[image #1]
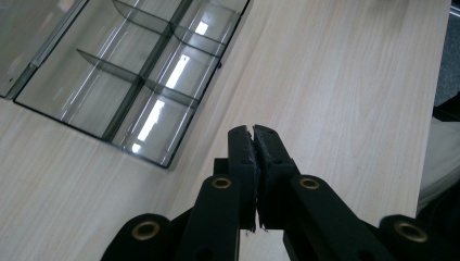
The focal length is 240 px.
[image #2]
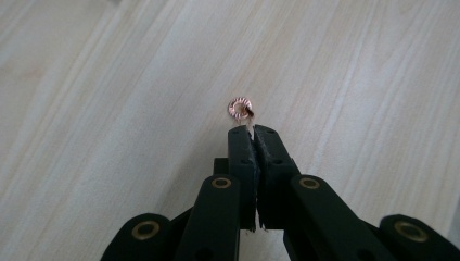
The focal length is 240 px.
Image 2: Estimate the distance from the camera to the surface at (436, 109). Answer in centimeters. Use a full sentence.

The surface at (436, 109) has a depth from the camera of 13.8 cm.

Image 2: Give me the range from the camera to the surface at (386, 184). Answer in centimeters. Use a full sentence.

The surface at (386, 184) lies at roughly 13.0 cm from the camera.

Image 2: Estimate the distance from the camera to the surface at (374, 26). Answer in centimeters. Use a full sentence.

The camera is separated from the surface at (374, 26) by 14.4 cm.

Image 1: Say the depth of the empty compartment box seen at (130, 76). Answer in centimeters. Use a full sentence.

The estimated depth of the empty compartment box seen at (130, 76) from the camera is 21.1 cm.

